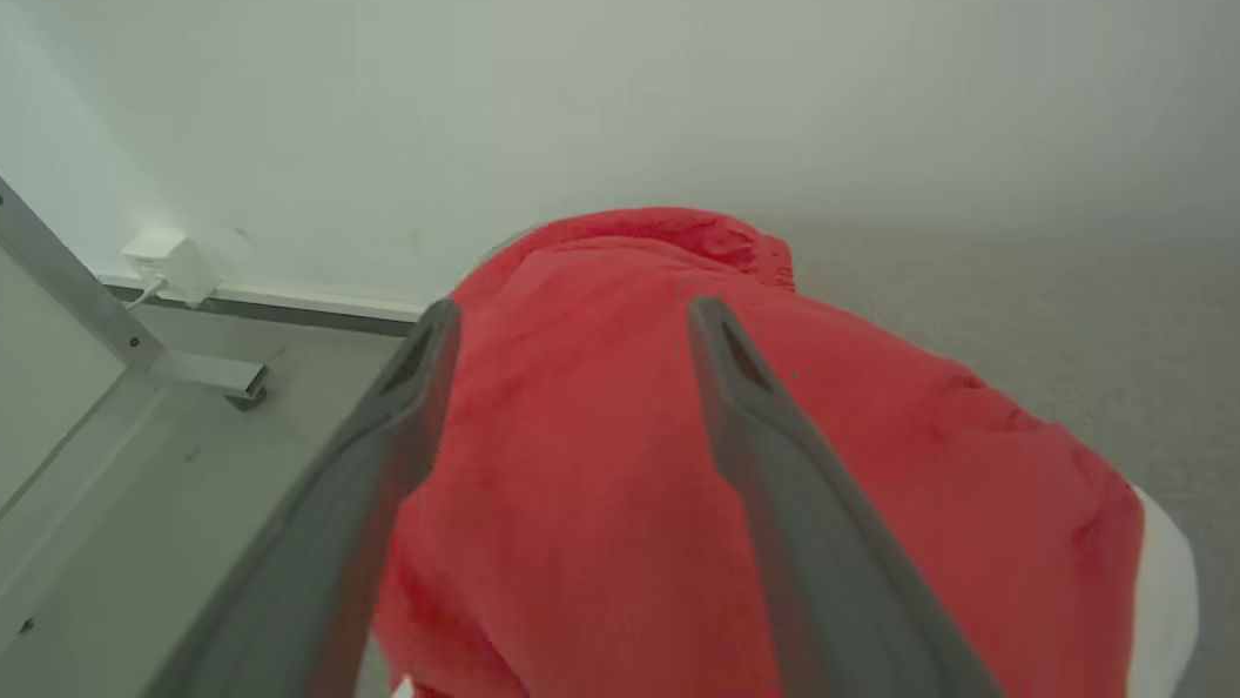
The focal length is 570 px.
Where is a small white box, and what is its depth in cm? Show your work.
Pixel: (162, 255)
Edges: (145, 232), (199, 302)
Size in the image = √((199 - 145)² + (302 - 232)²) = 88 px
True size ≈ 11.5 cm
Depth = focal length × true size / size in the image = 570 × 11.5 / 88 = 74.5 cm
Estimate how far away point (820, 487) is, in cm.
6.9
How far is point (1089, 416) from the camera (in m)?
0.223
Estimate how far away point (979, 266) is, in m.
0.301
